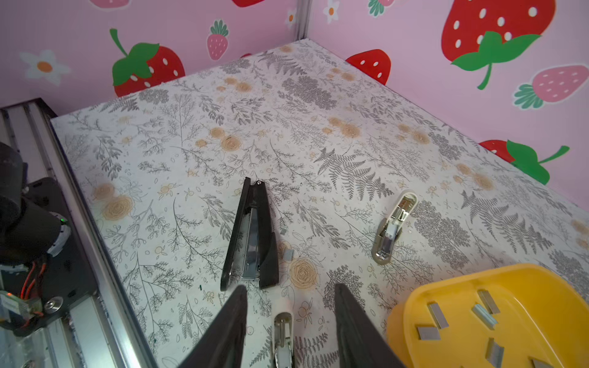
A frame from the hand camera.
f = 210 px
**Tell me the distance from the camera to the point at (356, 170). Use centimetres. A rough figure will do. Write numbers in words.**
forty-one centimetres

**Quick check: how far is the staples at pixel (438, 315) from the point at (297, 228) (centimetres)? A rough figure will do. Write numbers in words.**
twenty-two centimetres

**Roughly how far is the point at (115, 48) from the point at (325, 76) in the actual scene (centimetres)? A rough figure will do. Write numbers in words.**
fifty centimetres

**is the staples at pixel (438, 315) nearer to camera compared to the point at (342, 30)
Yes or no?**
yes

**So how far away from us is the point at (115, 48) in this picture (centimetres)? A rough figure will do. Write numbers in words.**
forty-four centimetres

